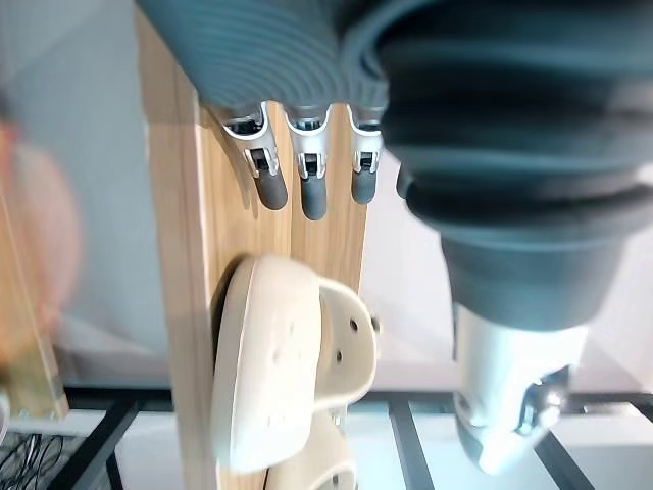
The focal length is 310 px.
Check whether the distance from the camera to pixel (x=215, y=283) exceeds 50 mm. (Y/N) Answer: Y
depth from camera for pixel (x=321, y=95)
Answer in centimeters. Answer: roughly 6.1 cm
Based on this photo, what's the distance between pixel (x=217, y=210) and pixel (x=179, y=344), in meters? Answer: roughly 0.047 m
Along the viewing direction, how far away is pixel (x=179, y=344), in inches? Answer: roughly 4.1 in
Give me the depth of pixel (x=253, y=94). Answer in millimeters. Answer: roughly 61 mm
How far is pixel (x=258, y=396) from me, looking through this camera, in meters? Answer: roughly 0.102 m
